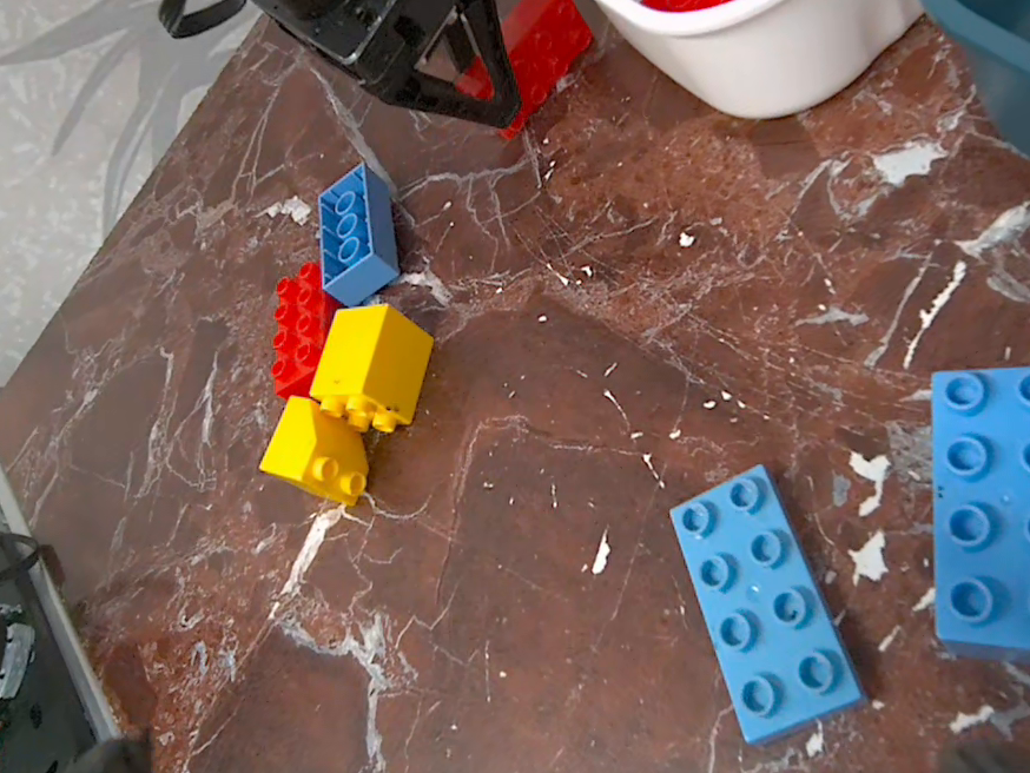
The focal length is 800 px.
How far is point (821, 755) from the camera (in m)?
0.203
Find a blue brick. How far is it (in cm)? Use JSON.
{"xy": [785, 664], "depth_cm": 20.7}
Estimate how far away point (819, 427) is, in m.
0.240
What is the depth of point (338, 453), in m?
0.326
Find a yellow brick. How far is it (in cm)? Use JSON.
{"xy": [368, 380], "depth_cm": 31.8}
